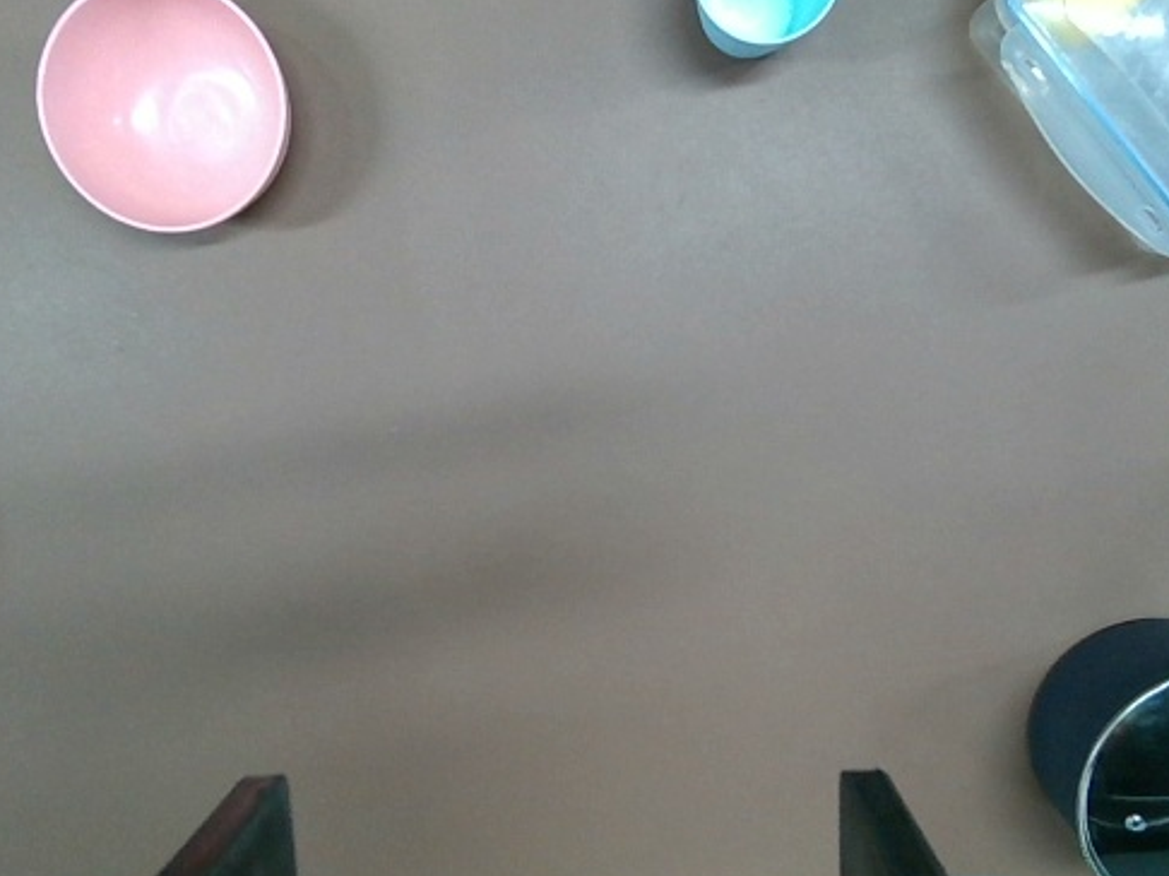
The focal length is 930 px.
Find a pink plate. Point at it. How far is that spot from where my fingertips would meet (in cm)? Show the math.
Where the fingertips would meet: pixel (570, 785), depth: about 16.4 cm
Pink plate: pixel (162, 95), depth: about 54.9 cm
Ahead = object depth - fingertip depth = 54.9 - 16.4 = 38.5 cm
Right of the fingertips: about -26.8 cm
Down from the fingertips: about -26.9 cm
Distance = sqrt(ahead^2 + right^2 + down^2) = sqrt(38.5^2 + (-26.8)^2 + (-26.9)^2) = 54.1 cm
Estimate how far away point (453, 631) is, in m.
0.618
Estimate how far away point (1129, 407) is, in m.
0.589
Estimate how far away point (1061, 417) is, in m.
0.591
